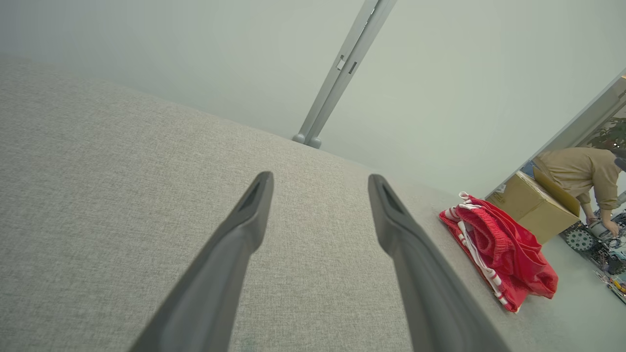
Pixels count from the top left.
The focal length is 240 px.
From the viewpoint of this photo, the spot at <164, 24> is 17 inches away.
Between the spot at <497, 78> and the spot at <142, 79>, the one more in the foreground is the spot at <142, 79>.
From the viewpoint of this photo, the spot at <179, 164> is 10 inches away.
Checking the spot at <435, 198> against the spot at <474, 121>, the one with less depth is the spot at <435, 198>.
The spot at <357, 107> has a depth from the camera of 27 inches.
The actual distance between the spot at <164, 24> and the spot at <142, 79> is close to 5 inches.
The vector from the spot at <474, 121> to the spot at <497, 78> has a length of 6 inches.
